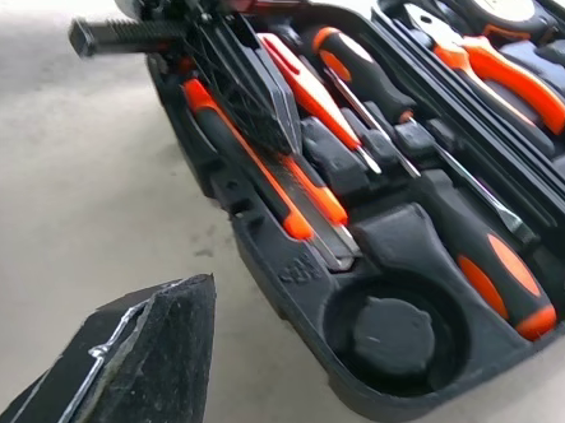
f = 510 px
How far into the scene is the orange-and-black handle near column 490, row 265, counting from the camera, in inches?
8.7 inches
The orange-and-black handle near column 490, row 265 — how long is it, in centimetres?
9.2 centimetres
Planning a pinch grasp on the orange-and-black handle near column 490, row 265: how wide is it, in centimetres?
2.4 centimetres
